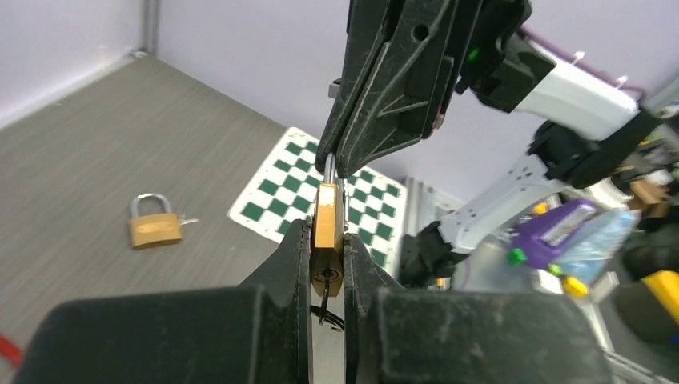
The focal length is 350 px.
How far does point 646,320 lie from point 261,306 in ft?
10.309

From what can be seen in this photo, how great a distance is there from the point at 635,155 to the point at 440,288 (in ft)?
2.095

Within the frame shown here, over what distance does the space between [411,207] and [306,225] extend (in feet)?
2.464

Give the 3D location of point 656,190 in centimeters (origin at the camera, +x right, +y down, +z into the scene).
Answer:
(309.5, -2.1, 334.1)

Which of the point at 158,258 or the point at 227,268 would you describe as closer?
the point at 158,258

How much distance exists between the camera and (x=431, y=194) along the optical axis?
3.055ft

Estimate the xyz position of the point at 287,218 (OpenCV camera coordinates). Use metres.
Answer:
(-0.102, 0.050, 0.676)

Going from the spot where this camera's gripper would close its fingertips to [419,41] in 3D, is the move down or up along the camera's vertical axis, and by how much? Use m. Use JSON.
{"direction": "up", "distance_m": 0.094}

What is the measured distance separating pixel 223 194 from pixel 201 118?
0.712 ft

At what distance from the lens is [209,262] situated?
1.823 ft

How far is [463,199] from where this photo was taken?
0.949 m

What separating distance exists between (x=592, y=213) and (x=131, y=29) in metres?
1.149

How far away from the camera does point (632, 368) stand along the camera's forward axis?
78.4 centimetres

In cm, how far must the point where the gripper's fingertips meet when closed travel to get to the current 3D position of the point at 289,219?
53.9

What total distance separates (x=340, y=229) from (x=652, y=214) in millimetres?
4489

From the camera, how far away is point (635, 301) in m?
2.333

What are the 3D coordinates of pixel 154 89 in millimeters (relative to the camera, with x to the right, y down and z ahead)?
(-408, -228, 756)

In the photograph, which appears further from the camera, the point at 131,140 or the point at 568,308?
the point at 131,140

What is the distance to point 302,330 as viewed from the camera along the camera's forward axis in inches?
2.51

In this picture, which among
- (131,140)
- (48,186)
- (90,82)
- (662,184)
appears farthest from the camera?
(662,184)

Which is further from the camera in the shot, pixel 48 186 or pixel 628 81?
pixel 628 81

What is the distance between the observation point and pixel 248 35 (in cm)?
78.3

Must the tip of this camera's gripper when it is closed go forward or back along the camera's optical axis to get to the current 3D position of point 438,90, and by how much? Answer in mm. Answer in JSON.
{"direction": "forward", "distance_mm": 51}

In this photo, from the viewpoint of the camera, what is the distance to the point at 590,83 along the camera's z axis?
0.358m

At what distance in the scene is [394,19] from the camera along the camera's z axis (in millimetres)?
178

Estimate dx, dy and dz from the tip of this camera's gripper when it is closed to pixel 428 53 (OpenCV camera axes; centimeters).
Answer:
(5.1, -9.4, 3.7)

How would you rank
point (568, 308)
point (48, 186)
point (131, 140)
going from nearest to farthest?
point (568, 308) < point (48, 186) < point (131, 140)
